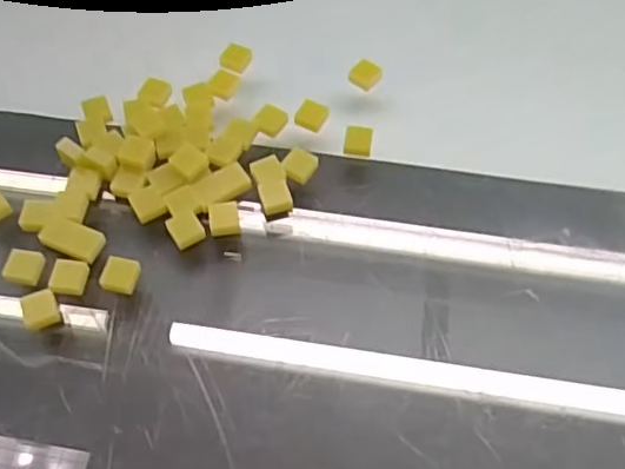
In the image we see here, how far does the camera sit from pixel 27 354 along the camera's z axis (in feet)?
3.021

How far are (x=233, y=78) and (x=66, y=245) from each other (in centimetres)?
9.4

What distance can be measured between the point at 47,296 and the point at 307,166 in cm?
10.0

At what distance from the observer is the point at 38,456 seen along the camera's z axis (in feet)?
7.859

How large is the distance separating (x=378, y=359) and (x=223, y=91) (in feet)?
2.164

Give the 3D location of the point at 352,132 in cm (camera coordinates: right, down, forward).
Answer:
(1.5, -3.8, 25.2)

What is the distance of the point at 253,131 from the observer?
0.256 metres

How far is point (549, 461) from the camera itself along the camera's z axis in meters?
0.773

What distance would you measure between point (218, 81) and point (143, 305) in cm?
70.3

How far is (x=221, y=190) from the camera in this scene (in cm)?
24.0

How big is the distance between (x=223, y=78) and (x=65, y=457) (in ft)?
7.974

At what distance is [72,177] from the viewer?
243 millimetres

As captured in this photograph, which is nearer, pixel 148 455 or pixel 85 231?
pixel 85 231

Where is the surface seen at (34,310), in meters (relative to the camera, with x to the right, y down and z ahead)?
(-0.089, 0.024, 0.212)

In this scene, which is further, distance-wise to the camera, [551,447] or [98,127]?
[551,447]

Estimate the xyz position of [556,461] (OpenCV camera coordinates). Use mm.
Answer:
(276, 257, 770)

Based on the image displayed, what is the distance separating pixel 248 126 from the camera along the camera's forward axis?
0.256 meters

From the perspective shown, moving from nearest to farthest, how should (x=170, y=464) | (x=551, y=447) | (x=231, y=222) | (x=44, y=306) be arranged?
(x=44, y=306)
(x=231, y=222)
(x=551, y=447)
(x=170, y=464)

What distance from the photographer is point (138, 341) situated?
0.914m

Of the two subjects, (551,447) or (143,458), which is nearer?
(551,447)

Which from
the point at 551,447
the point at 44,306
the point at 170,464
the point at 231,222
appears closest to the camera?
the point at 44,306

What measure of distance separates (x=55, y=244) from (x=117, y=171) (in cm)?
3.5

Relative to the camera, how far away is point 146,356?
0.901 metres
